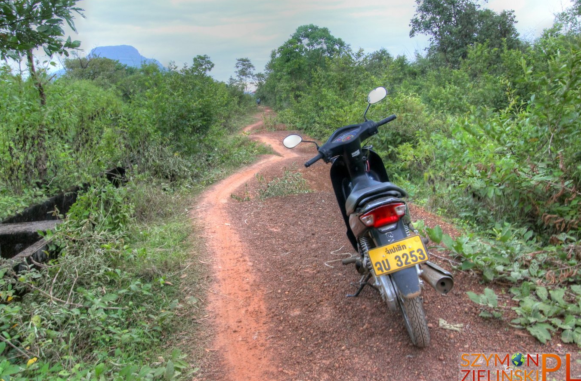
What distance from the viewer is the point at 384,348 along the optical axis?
2811 millimetres

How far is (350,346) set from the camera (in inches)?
114

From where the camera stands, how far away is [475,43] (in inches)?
645

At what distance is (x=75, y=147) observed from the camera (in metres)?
6.55

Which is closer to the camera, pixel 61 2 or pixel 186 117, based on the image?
pixel 61 2

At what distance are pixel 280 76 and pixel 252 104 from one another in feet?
22.1

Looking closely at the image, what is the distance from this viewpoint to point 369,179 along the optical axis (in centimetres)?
337

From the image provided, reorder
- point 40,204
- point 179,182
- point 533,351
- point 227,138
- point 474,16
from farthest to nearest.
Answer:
point 474,16 > point 227,138 > point 179,182 > point 40,204 > point 533,351

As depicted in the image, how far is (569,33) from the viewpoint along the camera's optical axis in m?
10.8

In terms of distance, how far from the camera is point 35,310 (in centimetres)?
312

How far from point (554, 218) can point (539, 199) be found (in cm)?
37

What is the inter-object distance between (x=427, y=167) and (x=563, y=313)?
6.09 m

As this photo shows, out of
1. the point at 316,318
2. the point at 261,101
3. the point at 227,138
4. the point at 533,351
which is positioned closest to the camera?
the point at 533,351

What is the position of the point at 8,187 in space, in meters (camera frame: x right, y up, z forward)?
(-3.97, 0.05, 5.77)

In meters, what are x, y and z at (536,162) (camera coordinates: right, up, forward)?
(2.81, 0.32, 4.67)

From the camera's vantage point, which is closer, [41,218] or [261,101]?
[41,218]

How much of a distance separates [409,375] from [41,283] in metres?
3.14

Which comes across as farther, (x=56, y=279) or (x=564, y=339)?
(x=56, y=279)

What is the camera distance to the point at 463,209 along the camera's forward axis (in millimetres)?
5929

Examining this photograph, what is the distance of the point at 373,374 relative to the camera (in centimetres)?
260

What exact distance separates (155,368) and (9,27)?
2.52 meters

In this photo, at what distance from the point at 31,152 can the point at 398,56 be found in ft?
81.9

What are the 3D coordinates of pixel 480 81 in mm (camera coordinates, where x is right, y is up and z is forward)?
(6385, 3690, 13787)
